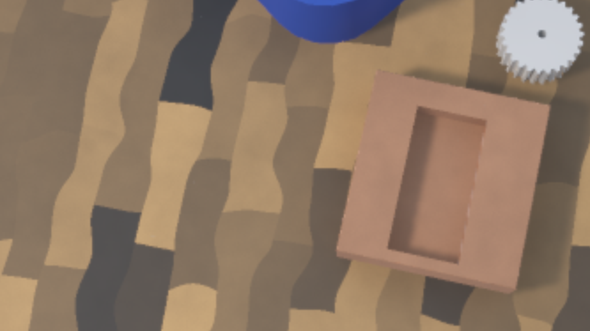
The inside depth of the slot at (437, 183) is 0.6 inches.
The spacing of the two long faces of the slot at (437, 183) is 1.7 inches.
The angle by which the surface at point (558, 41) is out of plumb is 90 degrees.
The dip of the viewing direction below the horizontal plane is 77 degrees.
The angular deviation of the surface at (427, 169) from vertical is 90 degrees.
